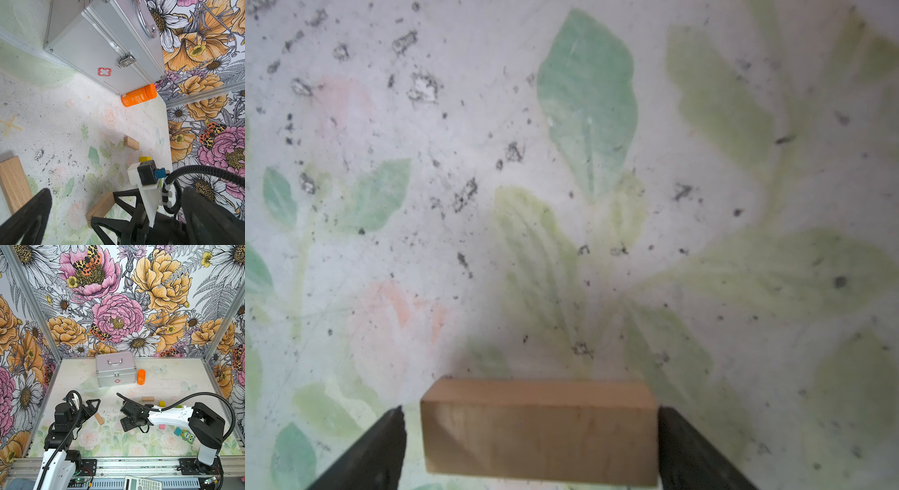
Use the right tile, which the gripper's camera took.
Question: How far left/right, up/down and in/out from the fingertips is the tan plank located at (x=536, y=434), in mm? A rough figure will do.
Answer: right by 3, then down by 1, then back by 2

